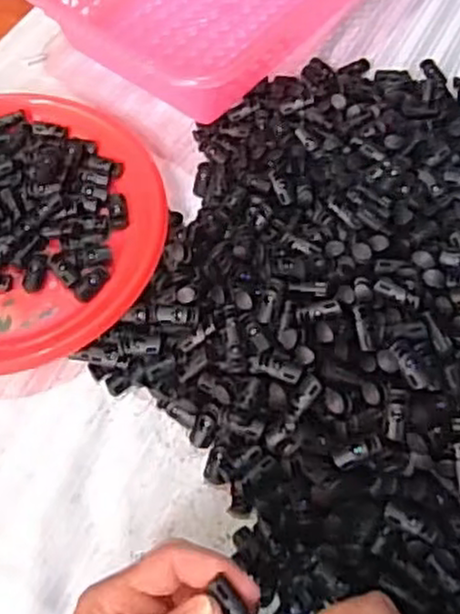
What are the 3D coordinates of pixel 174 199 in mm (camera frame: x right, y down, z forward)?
(-42, -80, 534)

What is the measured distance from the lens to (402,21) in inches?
24.62

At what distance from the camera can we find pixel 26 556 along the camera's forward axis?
429 mm

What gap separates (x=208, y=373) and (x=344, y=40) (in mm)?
332

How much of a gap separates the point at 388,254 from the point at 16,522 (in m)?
0.267

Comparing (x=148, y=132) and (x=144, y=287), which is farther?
(x=148, y=132)

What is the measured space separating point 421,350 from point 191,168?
0.221m

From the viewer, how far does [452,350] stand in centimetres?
42.2

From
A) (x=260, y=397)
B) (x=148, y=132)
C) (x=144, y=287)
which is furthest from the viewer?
(x=148, y=132)

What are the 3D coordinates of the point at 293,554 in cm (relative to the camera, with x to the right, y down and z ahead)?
(3.3, 13.0, 43.0)

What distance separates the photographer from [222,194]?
508mm

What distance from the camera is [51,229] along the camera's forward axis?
19.81 inches

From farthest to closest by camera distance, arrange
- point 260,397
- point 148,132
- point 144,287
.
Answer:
point 148,132 > point 144,287 > point 260,397

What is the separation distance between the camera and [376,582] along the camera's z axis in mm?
408

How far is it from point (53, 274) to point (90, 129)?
4.90 inches

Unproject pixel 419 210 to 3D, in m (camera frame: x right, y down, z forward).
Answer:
(0.119, -0.062, 0.468)

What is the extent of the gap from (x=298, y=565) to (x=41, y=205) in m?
0.279

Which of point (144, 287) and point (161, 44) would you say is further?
point (161, 44)

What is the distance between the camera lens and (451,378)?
1.381 feet

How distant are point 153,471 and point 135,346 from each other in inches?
2.88

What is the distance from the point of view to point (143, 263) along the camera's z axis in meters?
0.495

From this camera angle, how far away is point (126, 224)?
51.8 cm
